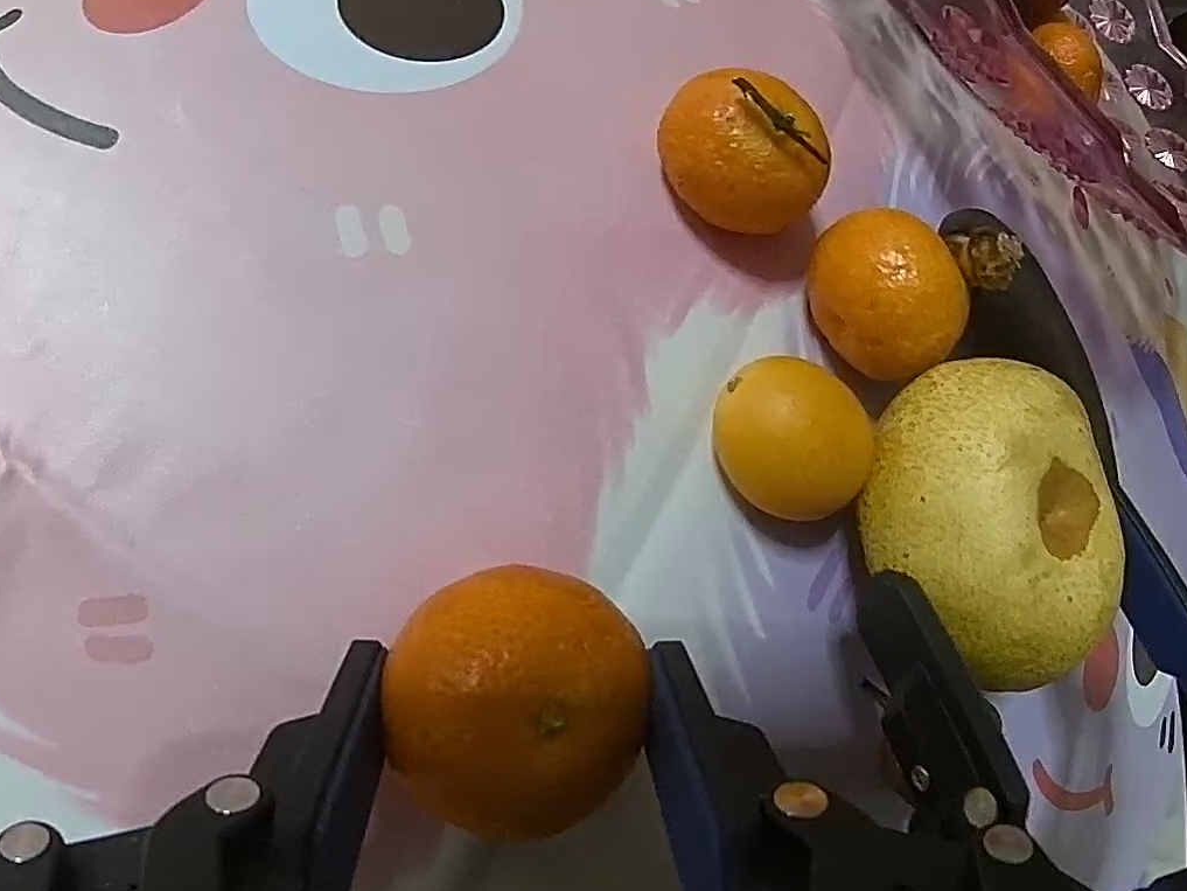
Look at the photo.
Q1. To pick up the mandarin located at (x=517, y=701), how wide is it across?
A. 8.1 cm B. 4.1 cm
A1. B

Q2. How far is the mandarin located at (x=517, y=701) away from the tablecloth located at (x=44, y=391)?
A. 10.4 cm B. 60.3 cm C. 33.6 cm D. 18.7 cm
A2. A

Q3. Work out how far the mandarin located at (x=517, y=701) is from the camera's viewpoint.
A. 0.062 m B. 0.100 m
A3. B

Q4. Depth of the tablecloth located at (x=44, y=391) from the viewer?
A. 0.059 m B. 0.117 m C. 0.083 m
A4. B

